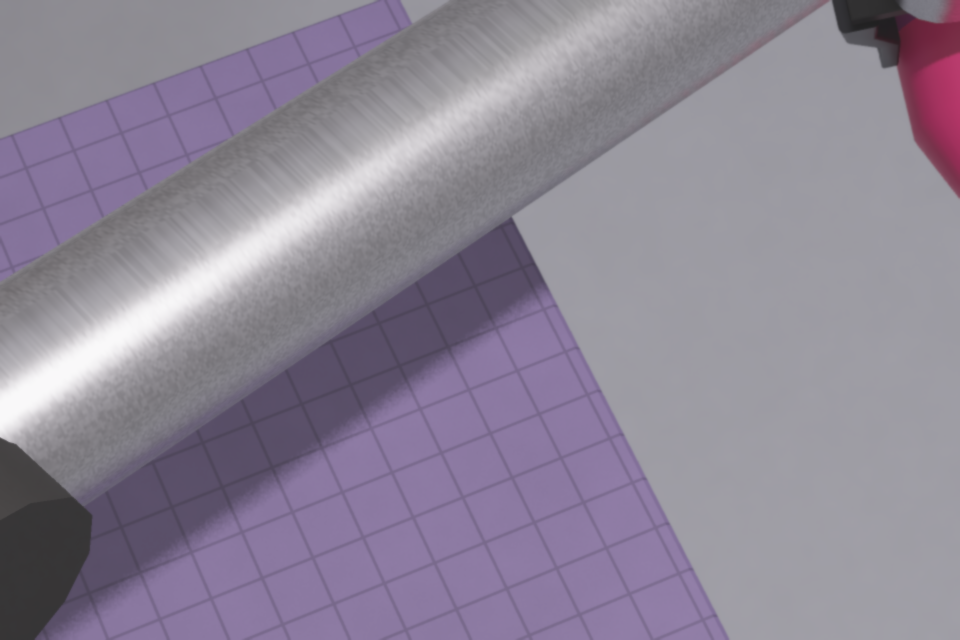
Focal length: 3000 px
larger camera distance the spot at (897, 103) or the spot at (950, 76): The spot at (897, 103)
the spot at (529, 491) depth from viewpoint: 110.6 centimeters
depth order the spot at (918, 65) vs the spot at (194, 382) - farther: The spot at (918, 65)
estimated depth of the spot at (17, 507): 63.7 centimeters
